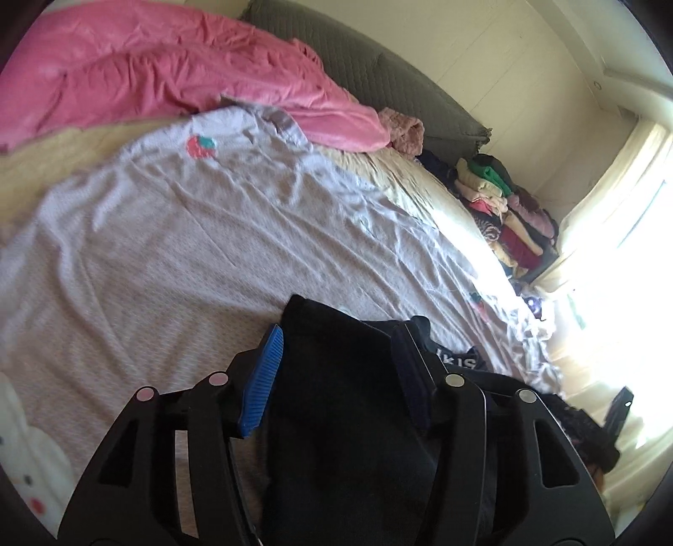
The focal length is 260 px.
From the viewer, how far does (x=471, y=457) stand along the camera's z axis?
0.043 m

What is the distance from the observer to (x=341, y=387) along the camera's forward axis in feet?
0.572

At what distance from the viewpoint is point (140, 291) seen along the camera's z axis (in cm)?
14.6

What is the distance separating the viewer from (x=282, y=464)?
0.124 metres

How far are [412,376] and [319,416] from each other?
10.2 cm

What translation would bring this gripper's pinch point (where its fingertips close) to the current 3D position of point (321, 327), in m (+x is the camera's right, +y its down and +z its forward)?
(-0.011, 0.010, 0.060)

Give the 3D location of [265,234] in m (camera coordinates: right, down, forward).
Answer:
(-0.073, -0.035, 0.261)

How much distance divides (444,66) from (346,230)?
6.988 ft

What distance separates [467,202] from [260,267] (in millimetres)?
1715

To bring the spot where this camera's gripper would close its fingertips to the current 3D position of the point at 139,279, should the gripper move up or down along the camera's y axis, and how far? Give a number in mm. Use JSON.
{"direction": "up", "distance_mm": 26}

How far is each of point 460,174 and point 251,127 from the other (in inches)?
69.20

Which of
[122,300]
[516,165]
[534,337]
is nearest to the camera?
[122,300]

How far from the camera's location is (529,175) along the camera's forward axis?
6.484 ft

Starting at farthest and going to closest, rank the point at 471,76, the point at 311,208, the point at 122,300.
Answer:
the point at 471,76, the point at 311,208, the point at 122,300

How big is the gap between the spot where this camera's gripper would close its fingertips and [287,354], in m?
0.064

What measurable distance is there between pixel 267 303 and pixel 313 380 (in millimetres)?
75

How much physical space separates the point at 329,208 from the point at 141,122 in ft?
1.219

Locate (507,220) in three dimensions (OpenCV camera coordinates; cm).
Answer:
(121.5, -34.1, 153.7)

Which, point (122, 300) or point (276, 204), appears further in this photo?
point (276, 204)

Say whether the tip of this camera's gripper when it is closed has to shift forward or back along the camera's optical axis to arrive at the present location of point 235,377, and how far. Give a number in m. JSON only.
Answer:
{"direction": "back", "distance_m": 0.051}

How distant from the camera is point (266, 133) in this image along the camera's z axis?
0.464 metres

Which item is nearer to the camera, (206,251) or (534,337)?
(206,251)

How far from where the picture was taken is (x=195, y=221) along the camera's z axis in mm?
222

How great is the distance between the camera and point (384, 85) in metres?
1.492

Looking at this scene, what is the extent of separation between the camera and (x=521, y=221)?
5.050 feet

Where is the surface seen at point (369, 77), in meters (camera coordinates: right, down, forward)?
(0.238, -1.350, 1.459)

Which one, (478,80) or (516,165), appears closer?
(478,80)
